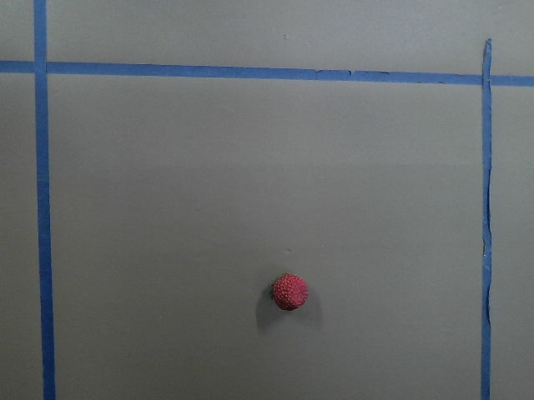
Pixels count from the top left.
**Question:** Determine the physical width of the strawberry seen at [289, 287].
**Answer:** 3 cm

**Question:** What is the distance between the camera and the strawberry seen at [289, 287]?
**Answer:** 32 cm

